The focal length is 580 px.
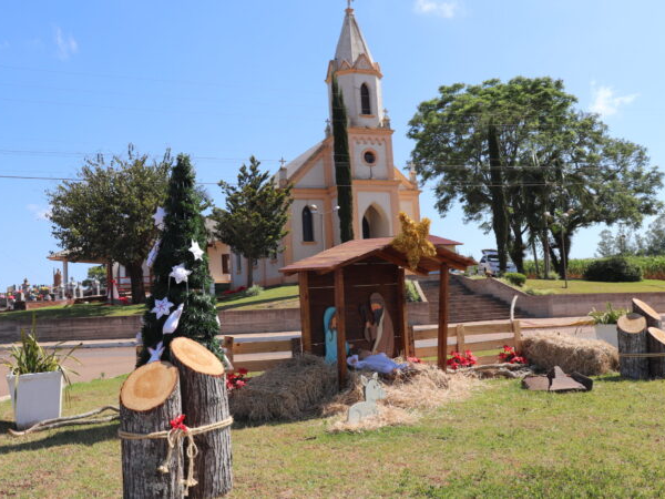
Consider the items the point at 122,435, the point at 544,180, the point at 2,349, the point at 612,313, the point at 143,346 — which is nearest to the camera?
the point at 122,435

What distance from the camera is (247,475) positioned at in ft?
18.0

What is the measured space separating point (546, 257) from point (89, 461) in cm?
3987

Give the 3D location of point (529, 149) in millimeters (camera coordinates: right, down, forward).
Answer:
(15059, -7682, 44715)

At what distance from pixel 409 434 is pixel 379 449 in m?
0.71

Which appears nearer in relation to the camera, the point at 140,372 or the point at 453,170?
the point at 140,372

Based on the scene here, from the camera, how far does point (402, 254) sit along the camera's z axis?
968 centimetres

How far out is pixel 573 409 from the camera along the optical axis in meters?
7.48

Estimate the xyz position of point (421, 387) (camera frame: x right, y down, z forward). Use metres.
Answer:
(1.34, 2.07, 8.77)

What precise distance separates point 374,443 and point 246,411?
2.27 metres

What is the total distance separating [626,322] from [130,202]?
23.5 meters

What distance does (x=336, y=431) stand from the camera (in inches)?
271

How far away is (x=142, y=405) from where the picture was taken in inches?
179

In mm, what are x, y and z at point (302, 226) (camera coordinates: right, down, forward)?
(-1951, -1453, 37243)

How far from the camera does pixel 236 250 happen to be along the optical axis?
104 feet

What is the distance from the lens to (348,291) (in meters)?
10.3

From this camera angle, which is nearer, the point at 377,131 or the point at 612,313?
the point at 612,313

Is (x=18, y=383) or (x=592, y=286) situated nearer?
(x=18, y=383)

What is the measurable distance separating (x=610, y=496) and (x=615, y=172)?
49.3 meters

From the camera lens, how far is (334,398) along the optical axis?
27.3ft

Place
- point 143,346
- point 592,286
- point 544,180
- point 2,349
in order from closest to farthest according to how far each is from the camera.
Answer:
point 143,346 < point 2,349 < point 592,286 < point 544,180

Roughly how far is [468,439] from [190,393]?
309cm

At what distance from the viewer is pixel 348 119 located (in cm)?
3732
